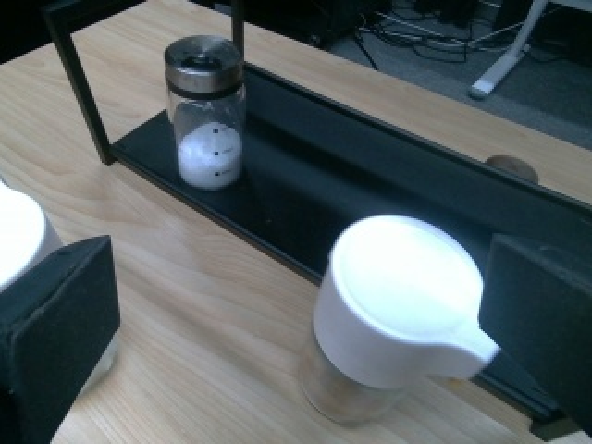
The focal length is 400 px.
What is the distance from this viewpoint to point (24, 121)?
0.348m

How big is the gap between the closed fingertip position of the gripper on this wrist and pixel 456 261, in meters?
0.066

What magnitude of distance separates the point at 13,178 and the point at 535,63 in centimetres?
216.1

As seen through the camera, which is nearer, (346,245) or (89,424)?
(346,245)

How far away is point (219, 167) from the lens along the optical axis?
288 millimetres

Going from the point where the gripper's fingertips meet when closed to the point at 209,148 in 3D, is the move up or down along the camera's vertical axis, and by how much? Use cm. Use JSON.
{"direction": "up", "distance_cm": 5.7}

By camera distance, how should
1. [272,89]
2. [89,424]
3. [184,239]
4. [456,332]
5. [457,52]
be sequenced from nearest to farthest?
[456,332]
[89,424]
[184,239]
[272,89]
[457,52]

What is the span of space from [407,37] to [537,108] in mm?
663

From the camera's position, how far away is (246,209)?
297 millimetres

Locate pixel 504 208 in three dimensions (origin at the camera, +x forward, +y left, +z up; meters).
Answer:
(0.335, -0.164, 0.011)

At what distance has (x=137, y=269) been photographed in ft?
0.867

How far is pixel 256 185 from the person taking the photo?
12.32 inches

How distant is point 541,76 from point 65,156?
2.035 meters

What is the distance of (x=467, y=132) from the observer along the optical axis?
1.391 ft

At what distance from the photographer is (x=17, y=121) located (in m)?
0.347

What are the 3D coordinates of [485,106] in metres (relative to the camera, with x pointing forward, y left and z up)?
(1.641, -0.735, 0.452)

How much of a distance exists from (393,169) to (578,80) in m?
1.942

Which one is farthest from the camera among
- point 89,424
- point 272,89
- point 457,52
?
point 457,52

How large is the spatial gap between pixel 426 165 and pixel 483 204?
0.179ft

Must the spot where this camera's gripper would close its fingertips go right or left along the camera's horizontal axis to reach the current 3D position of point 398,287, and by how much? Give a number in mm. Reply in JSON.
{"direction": "right", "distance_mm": 35}

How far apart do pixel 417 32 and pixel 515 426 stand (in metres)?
2.096

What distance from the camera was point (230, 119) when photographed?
0.264 metres

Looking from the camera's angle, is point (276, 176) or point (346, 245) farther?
point (276, 176)

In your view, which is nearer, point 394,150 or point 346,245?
point 346,245

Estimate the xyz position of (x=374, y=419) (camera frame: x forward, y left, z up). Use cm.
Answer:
(21.1, -4.0, -10.2)

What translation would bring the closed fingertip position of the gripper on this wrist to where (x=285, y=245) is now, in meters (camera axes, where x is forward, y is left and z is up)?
(0.168, 0.006, -0.010)

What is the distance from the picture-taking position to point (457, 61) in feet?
6.216
